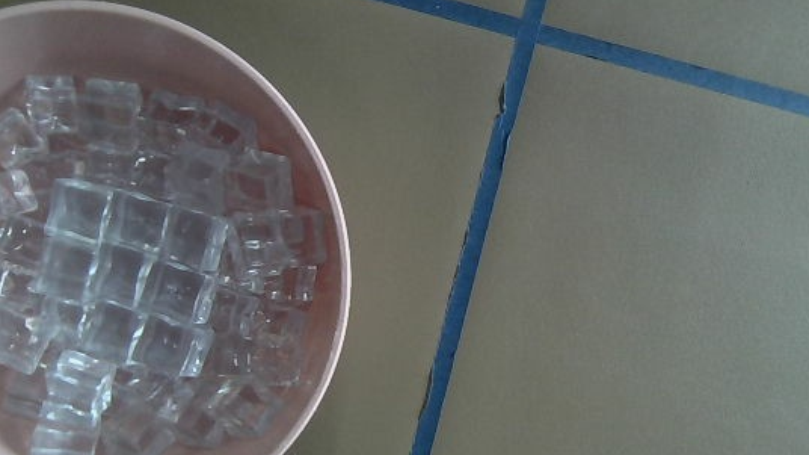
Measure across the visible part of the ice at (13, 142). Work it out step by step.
True span: about 2.0 cm
Edge pixels: (0, 115), (22, 159)
Span in the image = sqrt((22 - 0)^2 + (159 - 115)^2) = 49 px
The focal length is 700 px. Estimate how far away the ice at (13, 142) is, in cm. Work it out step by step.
Depth = focal length * true span / span in the image = 700 * 2.0 / 49 = 28.6 cm
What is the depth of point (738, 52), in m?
0.36
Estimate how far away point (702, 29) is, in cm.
35.6
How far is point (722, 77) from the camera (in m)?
0.36
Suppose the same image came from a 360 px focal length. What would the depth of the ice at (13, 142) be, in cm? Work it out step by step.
Depth = focal length * true span / span in the image = 360 * 2.0 / 49 = 14.7 cm
